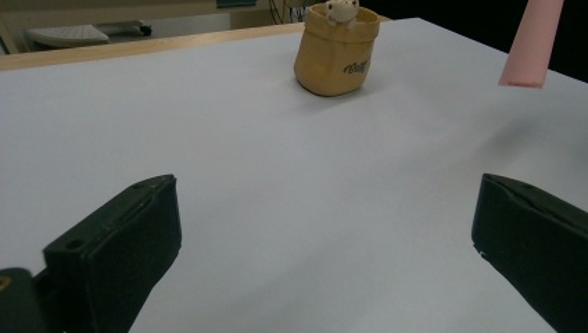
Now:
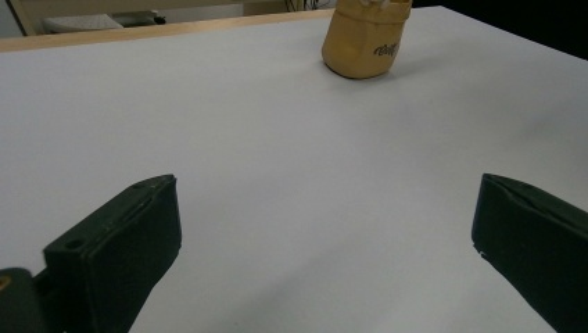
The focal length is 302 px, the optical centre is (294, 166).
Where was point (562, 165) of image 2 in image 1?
[525, 181]
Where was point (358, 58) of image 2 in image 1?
[329, 77]
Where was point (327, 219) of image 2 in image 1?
[288, 246]
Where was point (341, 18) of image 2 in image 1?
[311, 38]
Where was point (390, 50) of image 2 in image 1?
[360, 68]
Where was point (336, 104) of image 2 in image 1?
[306, 123]
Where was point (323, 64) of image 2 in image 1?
[296, 82]
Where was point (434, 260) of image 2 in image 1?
[393, 285]
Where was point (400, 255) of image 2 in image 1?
[358, 281]
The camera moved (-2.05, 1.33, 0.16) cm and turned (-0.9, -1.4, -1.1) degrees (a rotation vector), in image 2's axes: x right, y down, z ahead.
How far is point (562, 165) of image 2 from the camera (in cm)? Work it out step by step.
In image 1: (525, 181)
Lens distortion: small
Corrected for the turn = (525, 181) rotated by (0.9, 1.4, 1.1) degrees = (536, 181)
Parallax in x = 536 - 562 = -26 px
Pixels from centre = 536 - 294 = 242 px
Depth = (focal length * move right - pixels from centre * move ahead) / parallax = (302 * (-2.05) - 242 * 0.16) / (-26) = (-619.1 - 38.72) / (-26) = -657.82 / (-26) = 25.3 cm
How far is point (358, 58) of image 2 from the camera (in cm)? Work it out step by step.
In image 1: (329, 77)
Lens distortion: small
Corrected for the turn = (329, 77) rotated by (0.9, 1.4, 1.1) degrees = (338, 72)
Parallax in x = 338 - 358 = -20 px
Pixels from centre = 338 - 294 = 44 px
Depth = (focal length * move right - pixels from centre * move ahead) / parallax = (302 * (-2.05) - 44 * 0.16) / (-20) = (-619.1 - 7.04) / (-20) = -626.14 / (-20) = 31.3 cm
